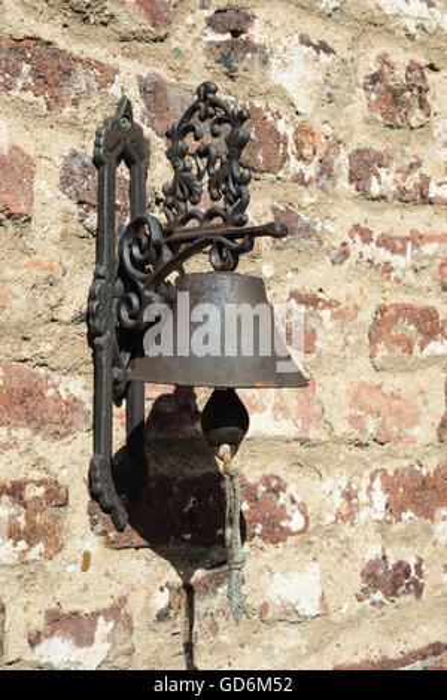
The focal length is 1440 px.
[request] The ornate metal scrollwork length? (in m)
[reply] 0.338 metres
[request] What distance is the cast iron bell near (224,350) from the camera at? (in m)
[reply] 1.072 metres
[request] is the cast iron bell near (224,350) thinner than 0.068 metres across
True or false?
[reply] False
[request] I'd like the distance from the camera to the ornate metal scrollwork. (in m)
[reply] 1.121 metres
